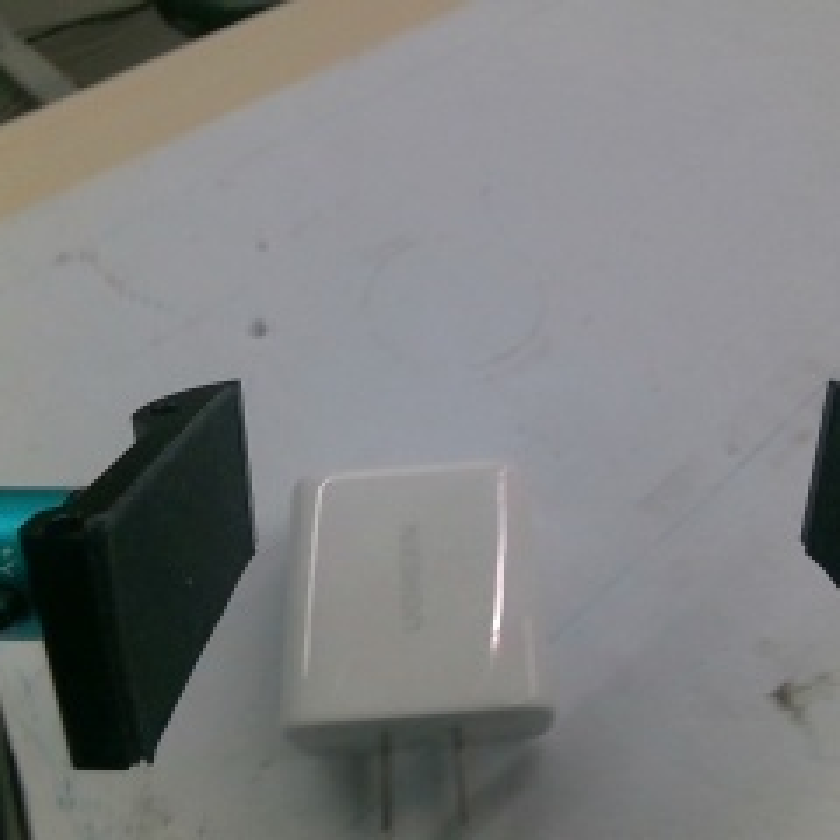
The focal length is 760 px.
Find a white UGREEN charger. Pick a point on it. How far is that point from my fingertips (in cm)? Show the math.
Where the fingertips would meet: at (527, 470), depth ≈ 11.4 cm
White UGREEN charger: at (414, 621), depth ≈ 13.3 cm
Forward = object depth − fingertip depth = 13.3 − 11.4 = 1.9 cm
Right of the fingertips ≈ -1.8 cm
Down from the fingertips ≈ 2.8 cm
Distance = √(forward² + right² + down²) = √(1.9² + (-1.8)² + 2.8²) = 3.8 cm
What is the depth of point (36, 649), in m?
0.16
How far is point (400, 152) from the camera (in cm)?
25.0
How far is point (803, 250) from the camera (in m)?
0.22
